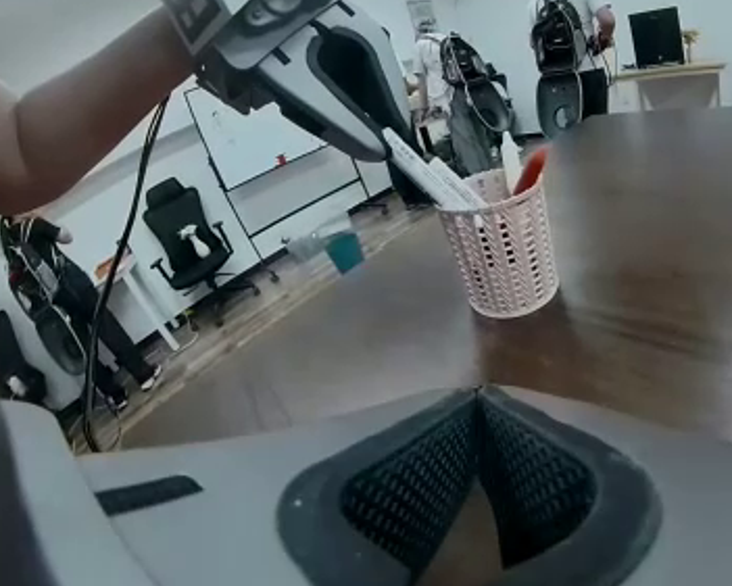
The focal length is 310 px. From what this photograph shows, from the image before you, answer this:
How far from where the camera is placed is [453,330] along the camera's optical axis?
0.854ft

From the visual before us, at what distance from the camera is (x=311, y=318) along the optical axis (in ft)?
1.277

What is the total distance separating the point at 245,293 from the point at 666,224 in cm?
312.7

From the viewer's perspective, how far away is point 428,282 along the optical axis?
33.8 cm

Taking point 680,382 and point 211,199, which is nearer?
point 680,382

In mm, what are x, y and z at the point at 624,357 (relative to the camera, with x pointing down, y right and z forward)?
(49, 156, 155)

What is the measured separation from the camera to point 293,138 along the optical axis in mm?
2877

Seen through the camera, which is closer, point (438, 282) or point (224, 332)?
point (438, 282)

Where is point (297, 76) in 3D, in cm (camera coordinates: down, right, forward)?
(-12.9, -5.1, 17.5)

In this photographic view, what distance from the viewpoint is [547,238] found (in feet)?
0.678

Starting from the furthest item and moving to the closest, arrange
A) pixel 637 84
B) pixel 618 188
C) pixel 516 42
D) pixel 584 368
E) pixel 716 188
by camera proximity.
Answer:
pixel 516 42
pixel 637 84
pixel 618 188
pixel 716 188
pixel 584 368

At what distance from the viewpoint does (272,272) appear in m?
3.093

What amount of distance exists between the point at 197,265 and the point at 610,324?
2837 millimetres

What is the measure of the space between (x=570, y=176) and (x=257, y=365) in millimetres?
499

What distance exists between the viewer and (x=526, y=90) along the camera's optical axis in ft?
10.383

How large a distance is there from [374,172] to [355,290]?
332.5 cm

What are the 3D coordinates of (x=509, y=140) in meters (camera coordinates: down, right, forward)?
(-0.123, 0.111, 0.216)

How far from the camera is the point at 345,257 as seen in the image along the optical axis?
2166 mm

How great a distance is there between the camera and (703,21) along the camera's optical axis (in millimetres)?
1053

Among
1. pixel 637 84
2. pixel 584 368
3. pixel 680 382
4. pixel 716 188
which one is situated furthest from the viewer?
pixel 637 84

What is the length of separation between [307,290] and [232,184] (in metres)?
1.208

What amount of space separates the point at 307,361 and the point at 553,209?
1.100 ft
